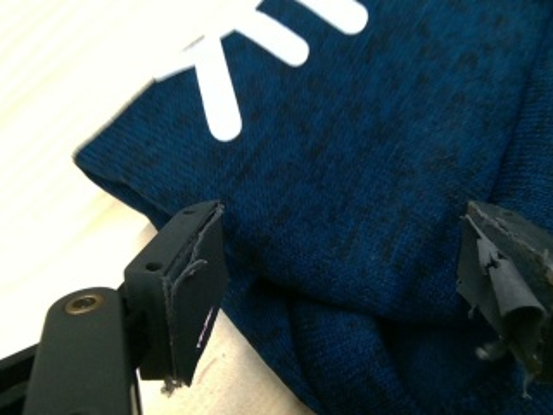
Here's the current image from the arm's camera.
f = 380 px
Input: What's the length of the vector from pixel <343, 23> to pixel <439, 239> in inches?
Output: 4.1 inches
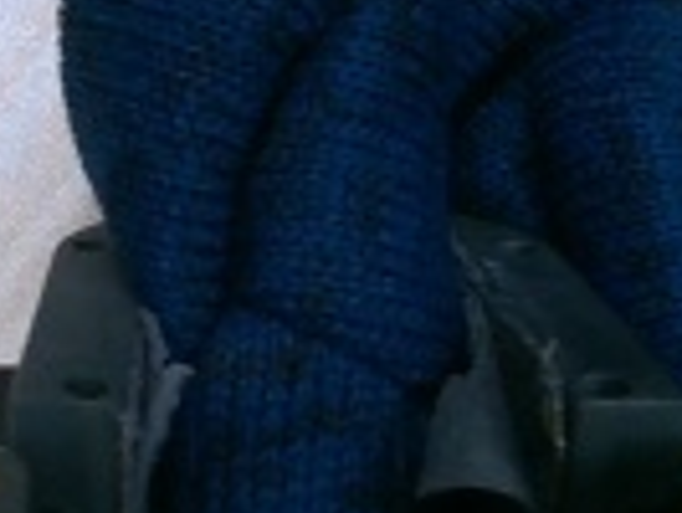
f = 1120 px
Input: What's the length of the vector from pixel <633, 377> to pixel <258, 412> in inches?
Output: 1.0 inches
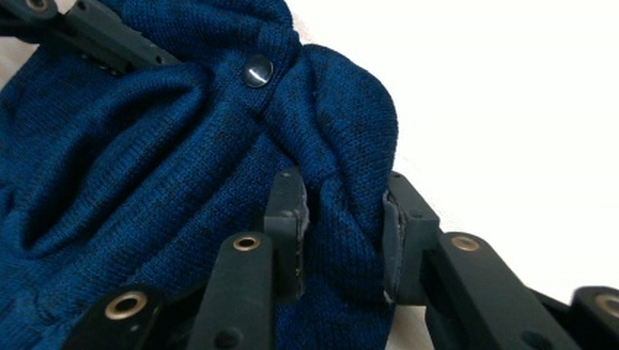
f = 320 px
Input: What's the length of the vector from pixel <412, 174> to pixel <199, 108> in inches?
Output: 3.1 inches
